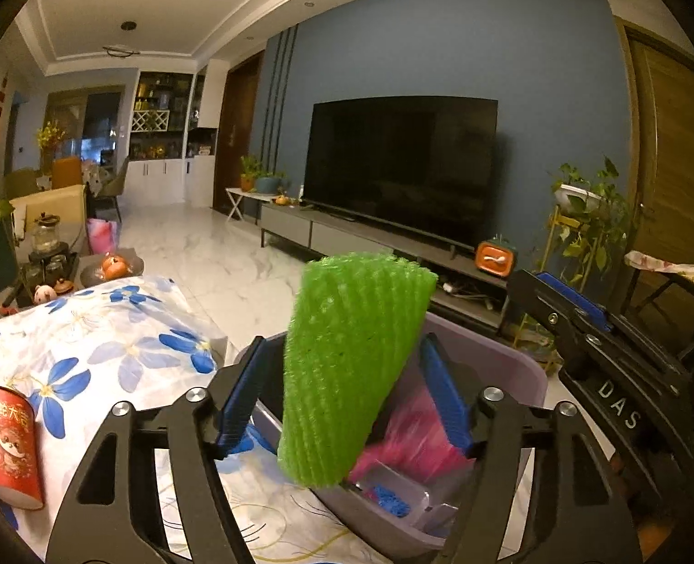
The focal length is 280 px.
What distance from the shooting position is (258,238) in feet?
8.354

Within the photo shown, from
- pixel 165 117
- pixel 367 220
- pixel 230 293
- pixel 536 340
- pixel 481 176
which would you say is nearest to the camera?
pixel 536 340

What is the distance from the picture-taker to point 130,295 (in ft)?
0.976

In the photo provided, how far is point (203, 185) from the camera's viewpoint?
381.0 cm

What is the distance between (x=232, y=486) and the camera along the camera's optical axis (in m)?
0.136

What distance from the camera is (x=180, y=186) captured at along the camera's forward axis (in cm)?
393.3

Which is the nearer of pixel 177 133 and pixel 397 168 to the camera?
pixel 397 168

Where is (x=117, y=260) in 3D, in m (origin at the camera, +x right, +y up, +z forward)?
(-0.657, 0.053, 0.595)

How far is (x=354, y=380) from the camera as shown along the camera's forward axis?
99mm

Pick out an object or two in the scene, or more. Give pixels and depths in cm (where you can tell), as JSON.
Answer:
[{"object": "grey bin", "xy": [522, 368], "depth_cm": 24.1}, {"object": "green foam net sleeve", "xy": [349, 373]}, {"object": "blue-flowered cloth", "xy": [98, 341]}, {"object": "red paper cup", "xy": [9, 441]}]

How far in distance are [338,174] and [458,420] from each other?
6.609 ft

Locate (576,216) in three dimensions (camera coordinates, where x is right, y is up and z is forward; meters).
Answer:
(0.880, 0.241, 0.771)

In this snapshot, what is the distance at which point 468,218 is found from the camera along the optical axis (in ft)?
4.433

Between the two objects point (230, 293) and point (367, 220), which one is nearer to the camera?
point (230, 293)

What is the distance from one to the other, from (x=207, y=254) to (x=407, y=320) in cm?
227.4

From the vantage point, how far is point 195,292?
58.11 inches

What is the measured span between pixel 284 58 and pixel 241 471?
11.067 ft

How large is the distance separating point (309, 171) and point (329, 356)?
87.03 inches
